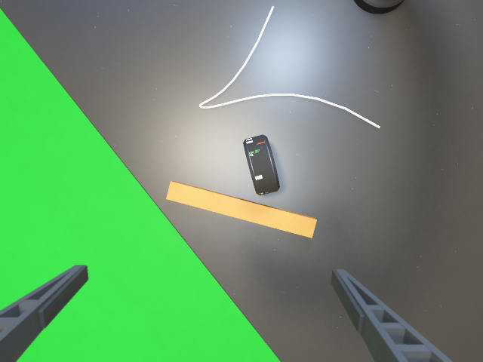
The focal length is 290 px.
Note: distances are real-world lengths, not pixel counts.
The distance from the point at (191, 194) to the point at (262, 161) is 136 mm.
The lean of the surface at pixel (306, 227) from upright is 90 deg.
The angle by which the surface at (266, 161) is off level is 3 deg.
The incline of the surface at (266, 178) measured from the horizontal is 29 deg.
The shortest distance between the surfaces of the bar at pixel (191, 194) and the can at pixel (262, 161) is 18 mm.
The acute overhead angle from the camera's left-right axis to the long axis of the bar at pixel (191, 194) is 15 deg.
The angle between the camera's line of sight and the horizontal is 86 deg.
